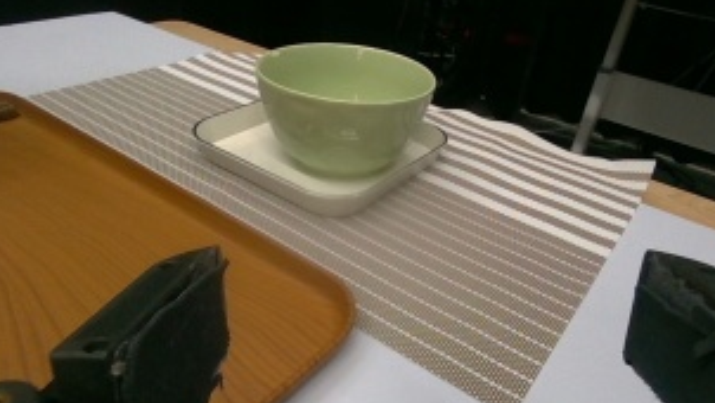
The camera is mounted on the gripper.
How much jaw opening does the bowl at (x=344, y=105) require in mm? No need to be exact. Around 101 millimeters.
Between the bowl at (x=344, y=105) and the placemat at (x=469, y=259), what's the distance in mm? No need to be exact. Around 116 millimeters.
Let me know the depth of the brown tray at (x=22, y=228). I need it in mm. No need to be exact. Around 279 millimeters.
